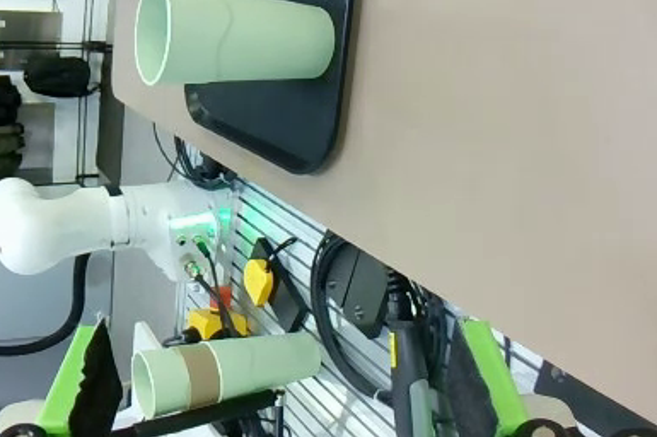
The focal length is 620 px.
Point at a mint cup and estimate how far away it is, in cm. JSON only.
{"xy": [202, 34], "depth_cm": 45.9}
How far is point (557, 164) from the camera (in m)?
0.344
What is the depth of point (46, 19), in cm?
413.3
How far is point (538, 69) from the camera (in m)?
0.353
